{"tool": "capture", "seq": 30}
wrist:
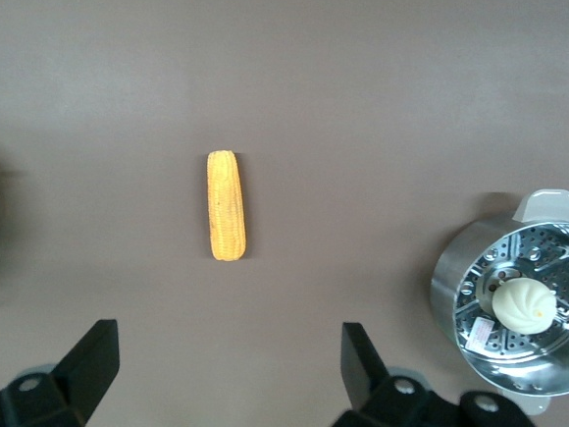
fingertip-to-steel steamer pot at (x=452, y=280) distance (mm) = 435
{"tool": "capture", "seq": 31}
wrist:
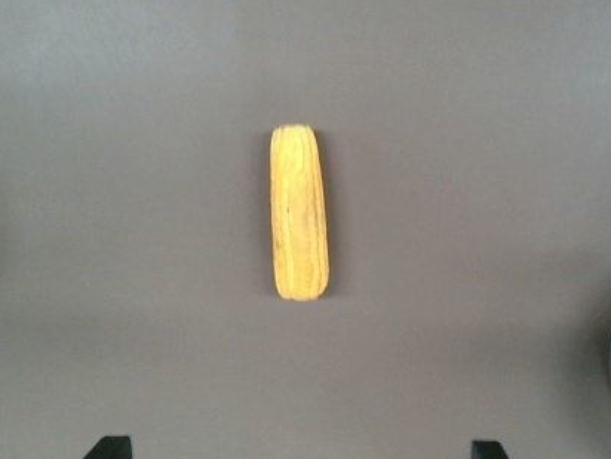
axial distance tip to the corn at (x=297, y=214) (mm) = 339
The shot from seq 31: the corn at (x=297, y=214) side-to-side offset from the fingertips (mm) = left by 27
